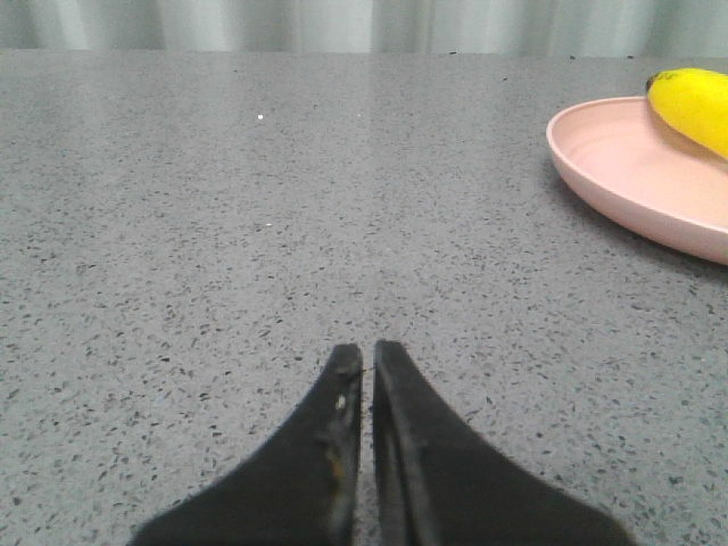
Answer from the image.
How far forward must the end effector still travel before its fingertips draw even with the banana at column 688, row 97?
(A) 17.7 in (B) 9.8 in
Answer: (B)
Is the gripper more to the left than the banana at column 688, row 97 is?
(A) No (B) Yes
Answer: (B)
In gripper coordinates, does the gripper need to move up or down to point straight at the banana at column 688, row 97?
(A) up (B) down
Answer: (A)
